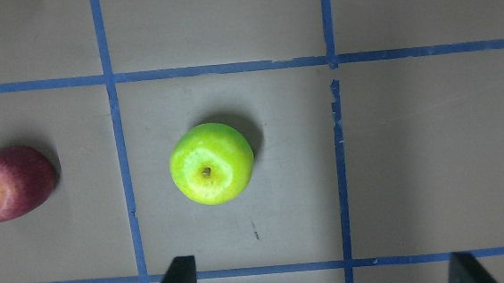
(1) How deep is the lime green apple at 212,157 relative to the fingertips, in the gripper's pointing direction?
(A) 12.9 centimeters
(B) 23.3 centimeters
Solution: B
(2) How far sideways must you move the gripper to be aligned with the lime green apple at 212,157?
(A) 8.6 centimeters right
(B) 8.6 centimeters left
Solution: B
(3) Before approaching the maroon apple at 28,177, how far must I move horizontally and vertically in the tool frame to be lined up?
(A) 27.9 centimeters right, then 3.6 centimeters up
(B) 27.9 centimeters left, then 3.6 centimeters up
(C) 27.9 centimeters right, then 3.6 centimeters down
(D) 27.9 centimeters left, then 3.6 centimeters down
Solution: D
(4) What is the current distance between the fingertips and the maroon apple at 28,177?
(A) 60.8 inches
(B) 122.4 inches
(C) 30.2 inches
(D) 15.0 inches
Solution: D
